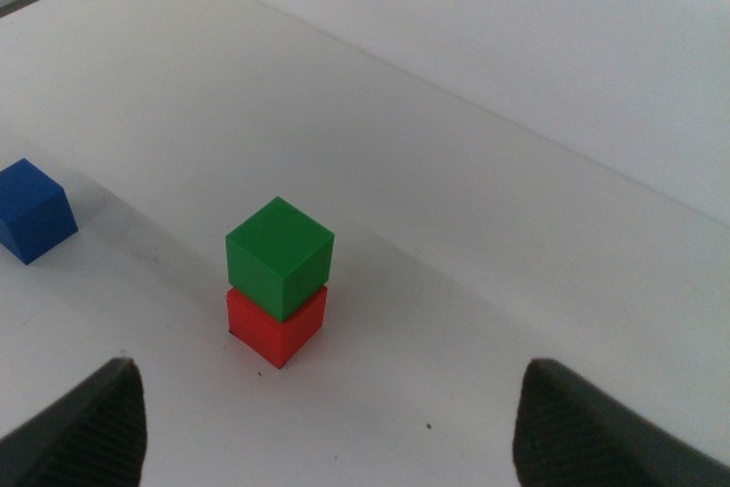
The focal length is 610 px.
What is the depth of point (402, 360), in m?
0.45
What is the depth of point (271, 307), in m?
0.39
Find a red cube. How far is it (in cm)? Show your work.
Pixel: (272, 337)
Edge pixels: (230, 328), (321, 327)
Size in the image = sqrt((321 - 230)^2 + (328 - 327)^2) = 91 px
Physical size ≈ 6.6 cm
Distance = focal length * physical size / size in the image = 610 * 6.6 / 91 = 44.2 cm
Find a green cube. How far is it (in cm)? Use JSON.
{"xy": [280, 244], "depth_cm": 37.0}
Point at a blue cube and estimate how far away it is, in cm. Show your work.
Pixel: (19, 198)
Edge pixels: (3, 171), (49, 249)
Size in the image = sqrt((49 - 3)^2 + (249 - 171)^2) = 91 px
Physical size ≈ 6.8 cm
Distance = focal length * physical size / size in the image = 610 * 6.8 / 91 = 45.6 cm
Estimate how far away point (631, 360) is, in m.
0.46
